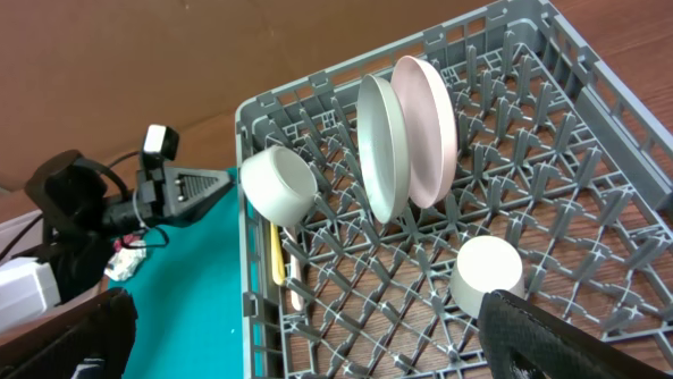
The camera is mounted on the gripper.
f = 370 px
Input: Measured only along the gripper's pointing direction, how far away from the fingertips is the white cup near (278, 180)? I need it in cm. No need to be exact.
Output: 32 cm.
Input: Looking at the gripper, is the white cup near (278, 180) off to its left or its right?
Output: Left.
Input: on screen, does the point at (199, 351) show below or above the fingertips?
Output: Below.
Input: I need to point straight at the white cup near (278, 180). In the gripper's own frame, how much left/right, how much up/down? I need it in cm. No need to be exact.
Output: 4 cm left, 12 cm down.
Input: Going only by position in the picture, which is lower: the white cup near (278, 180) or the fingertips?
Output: The fingertips.
